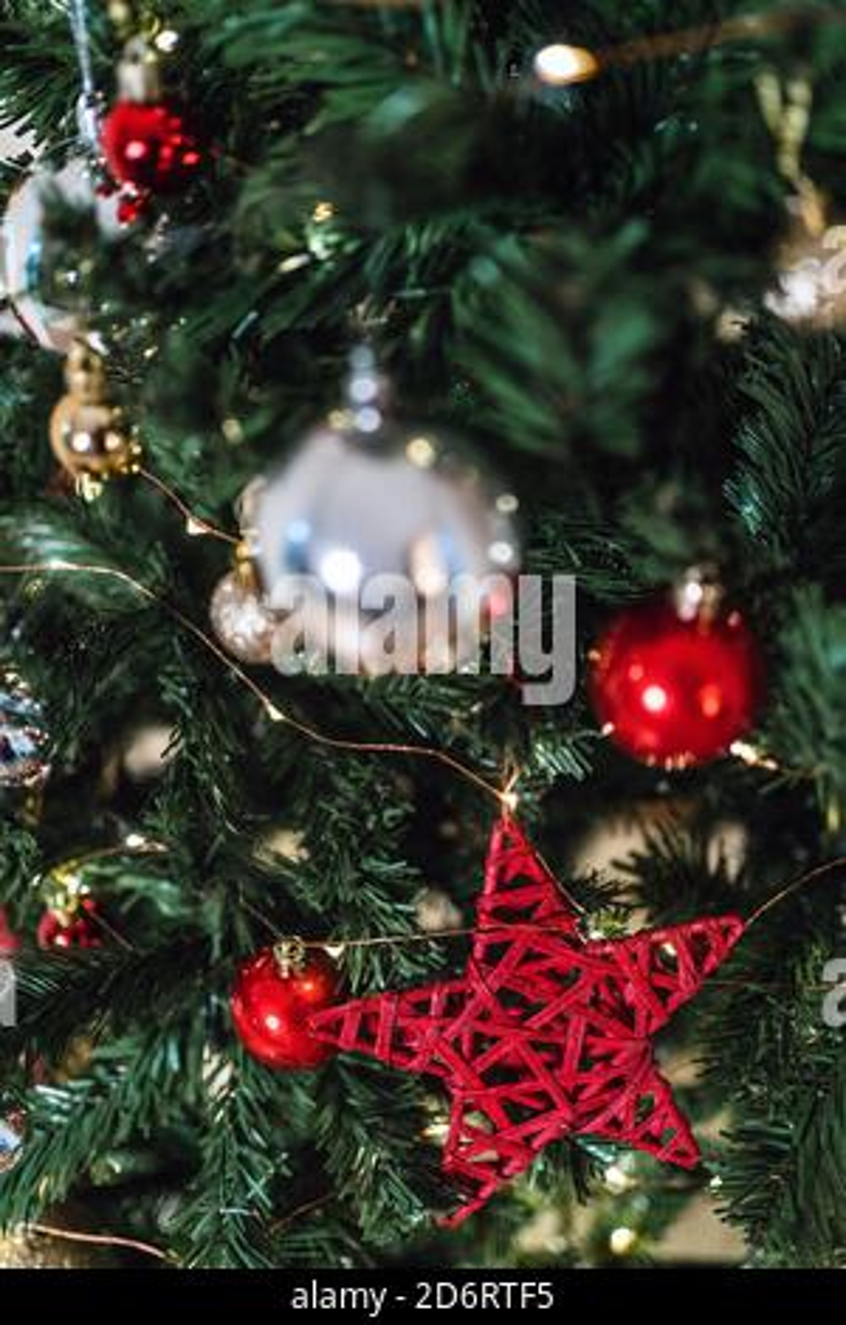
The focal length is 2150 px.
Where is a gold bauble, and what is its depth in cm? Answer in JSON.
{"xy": [243, 618], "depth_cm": 80.8}
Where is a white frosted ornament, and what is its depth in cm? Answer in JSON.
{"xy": [382, 542], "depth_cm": 63.5}
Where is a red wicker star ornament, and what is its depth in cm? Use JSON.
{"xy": [542, 1030], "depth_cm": 82.2}
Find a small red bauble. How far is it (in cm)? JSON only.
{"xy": [678, 680], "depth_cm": 71.7}
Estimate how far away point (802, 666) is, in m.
0.68
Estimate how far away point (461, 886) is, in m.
0.97
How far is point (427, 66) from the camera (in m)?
0.63
